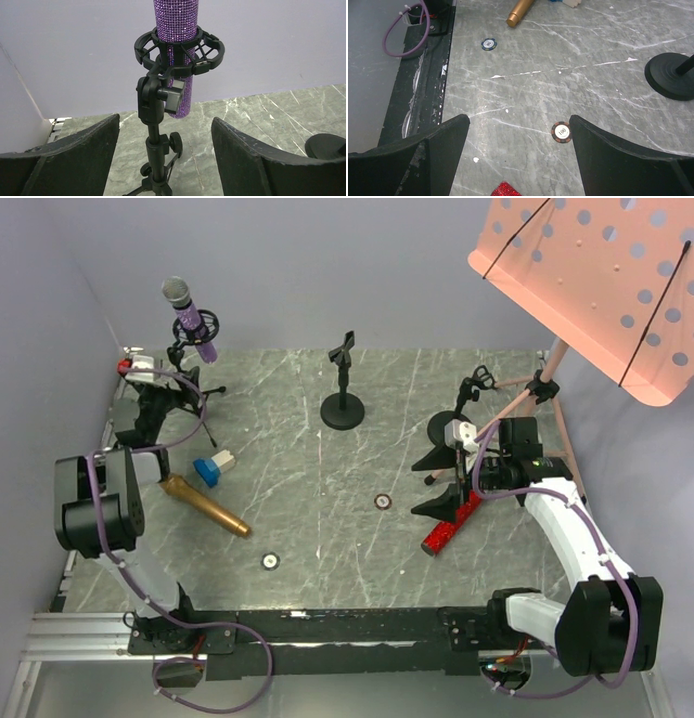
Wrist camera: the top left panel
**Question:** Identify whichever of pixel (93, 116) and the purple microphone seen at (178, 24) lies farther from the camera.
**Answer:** Pixel (93, 116)

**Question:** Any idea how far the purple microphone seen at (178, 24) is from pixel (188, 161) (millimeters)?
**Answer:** About 263 millimeters

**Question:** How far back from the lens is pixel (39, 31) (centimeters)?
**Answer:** About 31.9 centimeters

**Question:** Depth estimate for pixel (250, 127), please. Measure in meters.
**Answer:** About 0.408 meters

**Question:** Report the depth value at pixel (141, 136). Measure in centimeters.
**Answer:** About 38.9 centimeters

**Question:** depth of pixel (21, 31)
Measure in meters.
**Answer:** About 0.313 meters

